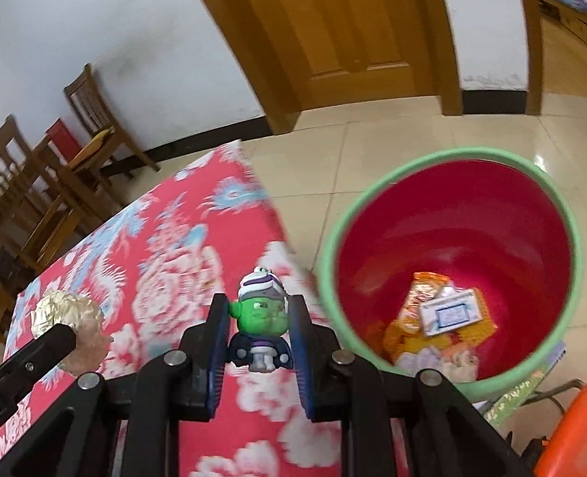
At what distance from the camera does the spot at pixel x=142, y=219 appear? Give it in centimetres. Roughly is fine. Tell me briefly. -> The spot at pixel x=142, y=219 sits 38 centimeters from the camera.
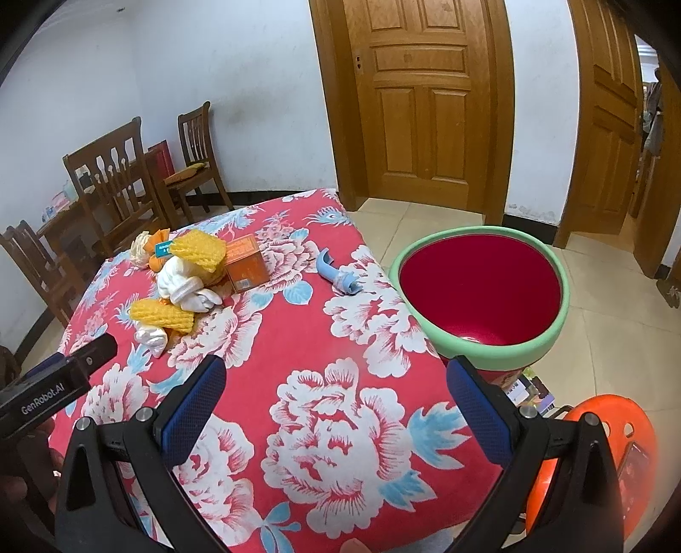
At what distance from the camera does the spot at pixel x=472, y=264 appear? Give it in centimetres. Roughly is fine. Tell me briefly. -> The spot at pixel x=472, y=264 sits 40 centimeters from the camera.
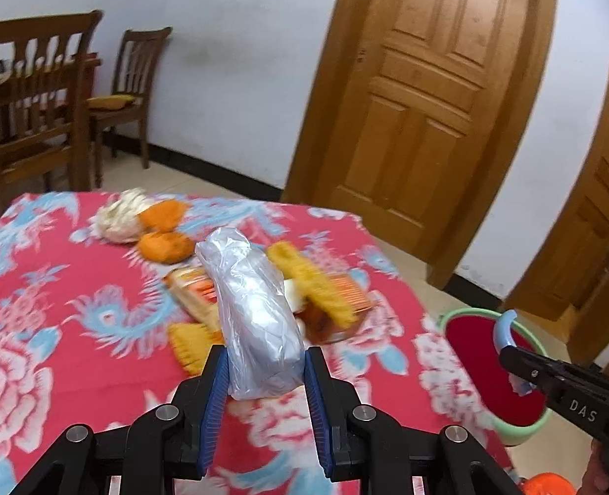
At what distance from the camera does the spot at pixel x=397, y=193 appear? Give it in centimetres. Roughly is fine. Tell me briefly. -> The spot at pixel x=397, y=193 sits 161 centimeters from the camera.
